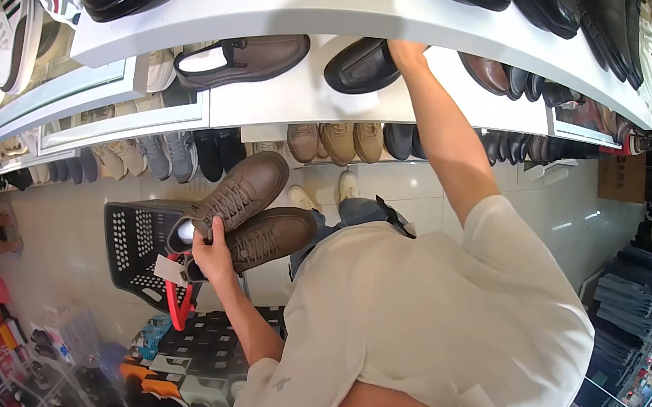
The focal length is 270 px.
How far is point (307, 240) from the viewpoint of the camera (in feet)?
1.741

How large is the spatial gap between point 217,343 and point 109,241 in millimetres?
669

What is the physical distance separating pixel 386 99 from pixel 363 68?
0.144 meters

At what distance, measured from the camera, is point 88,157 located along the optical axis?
854 mm

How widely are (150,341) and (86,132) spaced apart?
1076 millimetres

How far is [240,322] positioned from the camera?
1.355 ft

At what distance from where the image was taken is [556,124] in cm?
61.6

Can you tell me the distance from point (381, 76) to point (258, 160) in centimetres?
26.8

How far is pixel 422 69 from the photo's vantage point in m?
0.341

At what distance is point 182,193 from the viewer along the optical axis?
50.21 inches

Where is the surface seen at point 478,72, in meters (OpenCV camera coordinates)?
(0.380, -0.319, 0.534)

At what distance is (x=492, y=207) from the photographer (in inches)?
10.49

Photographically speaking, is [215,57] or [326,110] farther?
[326,110]

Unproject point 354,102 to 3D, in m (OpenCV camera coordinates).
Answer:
(0.061, -0.209, 0.532)

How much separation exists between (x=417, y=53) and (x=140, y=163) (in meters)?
1.084

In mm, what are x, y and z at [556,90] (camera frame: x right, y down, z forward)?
(708, -332, 543)

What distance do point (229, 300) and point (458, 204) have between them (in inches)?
15.07

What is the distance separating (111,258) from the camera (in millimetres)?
829

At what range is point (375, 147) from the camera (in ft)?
2.842
